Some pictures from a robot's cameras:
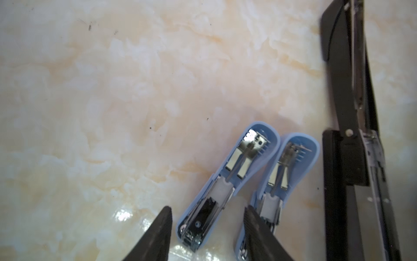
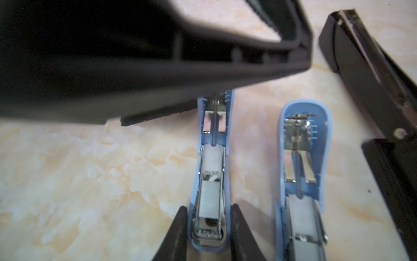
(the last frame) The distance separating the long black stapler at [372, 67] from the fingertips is 0.16 m.
